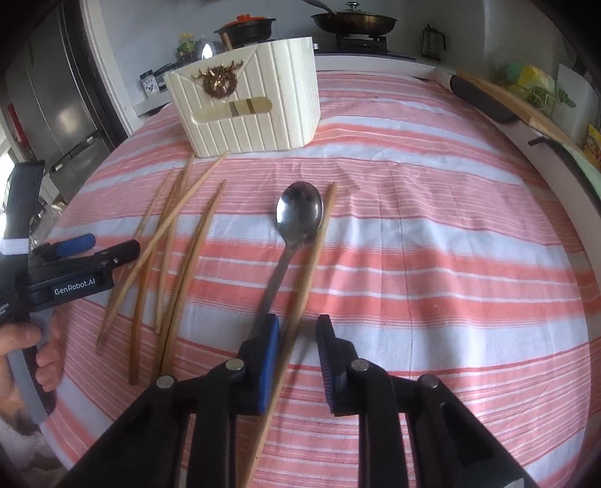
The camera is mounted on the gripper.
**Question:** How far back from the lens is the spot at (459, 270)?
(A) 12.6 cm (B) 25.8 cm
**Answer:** A

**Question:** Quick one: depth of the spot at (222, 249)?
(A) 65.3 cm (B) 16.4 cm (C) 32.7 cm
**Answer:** B

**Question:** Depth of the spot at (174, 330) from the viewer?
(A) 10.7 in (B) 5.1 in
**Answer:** B

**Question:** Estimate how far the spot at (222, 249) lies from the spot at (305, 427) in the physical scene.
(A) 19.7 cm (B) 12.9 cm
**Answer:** B

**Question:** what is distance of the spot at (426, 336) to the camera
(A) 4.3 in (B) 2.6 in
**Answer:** A

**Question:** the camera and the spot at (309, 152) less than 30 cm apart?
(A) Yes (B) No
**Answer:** A

